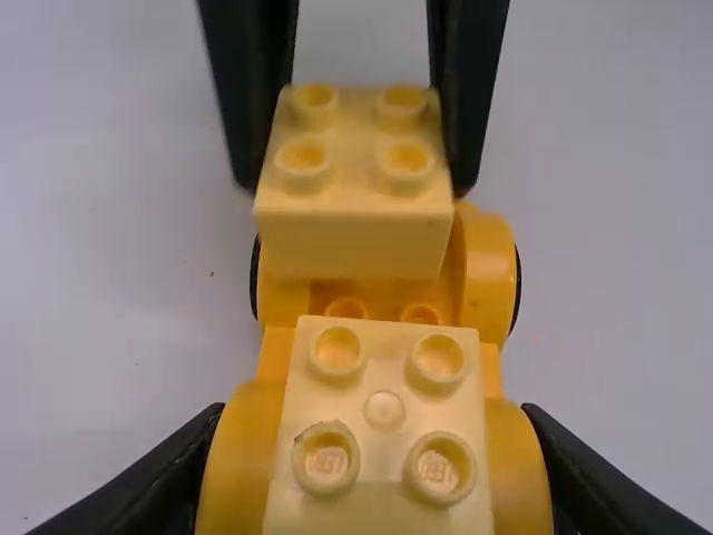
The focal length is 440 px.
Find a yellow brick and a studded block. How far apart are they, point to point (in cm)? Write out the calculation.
Yellow brick: at (384, 385), depth ~ 6.8 cm
Studded block: at (384, 415), depth ~ 6.6 cm
Gap across the image ~ 0.4 cm
Depth gap = 6.8 - 6.6 = 0.2 cm
Distance = sqrt(gap across the image**2 + depth gap**2) = sqrt(0.4**2 + 0.2**2) = 0.4 cm
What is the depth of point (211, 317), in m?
0.117
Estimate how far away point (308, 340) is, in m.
0.073
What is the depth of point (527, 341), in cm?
11.8
